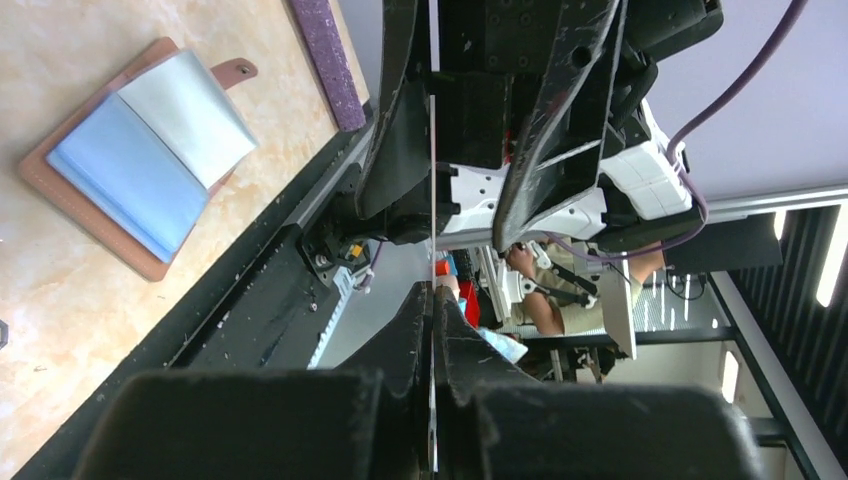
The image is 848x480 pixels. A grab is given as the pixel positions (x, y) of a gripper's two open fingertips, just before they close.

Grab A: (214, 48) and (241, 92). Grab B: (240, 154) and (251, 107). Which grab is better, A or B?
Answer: A

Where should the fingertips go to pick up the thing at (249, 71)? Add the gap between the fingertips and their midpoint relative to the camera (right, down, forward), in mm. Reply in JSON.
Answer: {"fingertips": [[206, 45], [247, 93]], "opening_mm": 55, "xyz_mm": [-175, -146, 370]}

